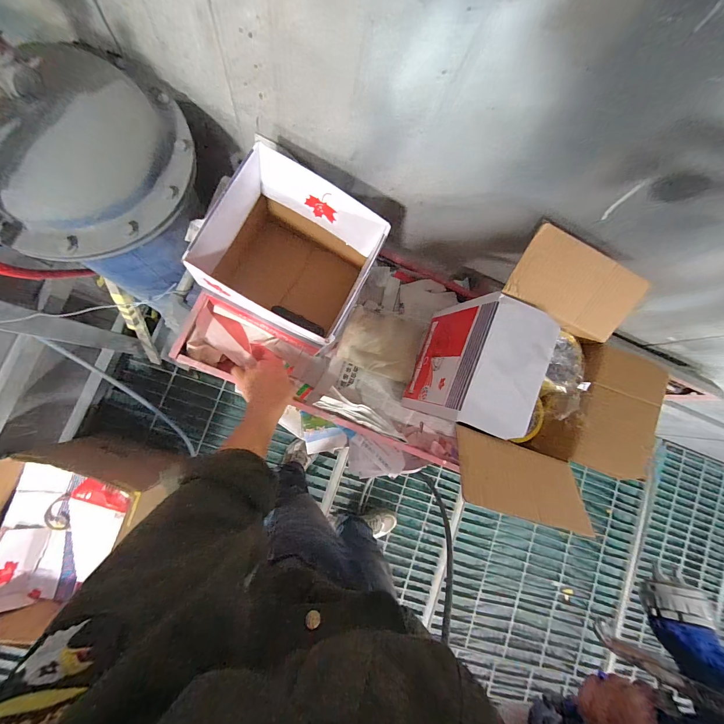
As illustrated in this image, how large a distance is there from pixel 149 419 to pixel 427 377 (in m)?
1.16

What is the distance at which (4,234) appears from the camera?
393mm

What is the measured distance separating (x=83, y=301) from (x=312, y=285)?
0.72 meters

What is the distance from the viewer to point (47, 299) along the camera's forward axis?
2.609ft

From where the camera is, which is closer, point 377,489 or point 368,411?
point 368,411

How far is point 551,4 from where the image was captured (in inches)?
10.36

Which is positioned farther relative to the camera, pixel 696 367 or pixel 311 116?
pixel 696 367

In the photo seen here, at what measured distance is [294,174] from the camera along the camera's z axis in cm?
48.3

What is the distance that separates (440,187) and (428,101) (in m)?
0.15

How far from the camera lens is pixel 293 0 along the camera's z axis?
1.040 feet

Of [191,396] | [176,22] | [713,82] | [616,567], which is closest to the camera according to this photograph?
[713,82]

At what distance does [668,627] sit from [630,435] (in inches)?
14.78

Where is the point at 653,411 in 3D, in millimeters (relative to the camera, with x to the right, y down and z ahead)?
(455, 77, 510)

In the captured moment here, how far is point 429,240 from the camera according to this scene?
644 millimetres

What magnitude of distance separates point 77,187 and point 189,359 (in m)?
0.26

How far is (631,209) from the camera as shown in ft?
1.38

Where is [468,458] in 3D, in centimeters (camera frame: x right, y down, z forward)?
(13.7, 12.5, 42.2)

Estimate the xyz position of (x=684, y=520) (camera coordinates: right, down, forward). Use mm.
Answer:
(1501, 739, 1521)

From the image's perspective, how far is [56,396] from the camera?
1.00 m

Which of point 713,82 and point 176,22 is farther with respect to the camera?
point 176,22

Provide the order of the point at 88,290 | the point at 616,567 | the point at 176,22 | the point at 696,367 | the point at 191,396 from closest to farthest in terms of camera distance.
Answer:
the point at 176,22, the point at 696,367, the point at 88,290, the point at 191,396, the point at 616,567

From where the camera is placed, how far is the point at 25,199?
0.38 metres

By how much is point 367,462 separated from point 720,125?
0.81 m
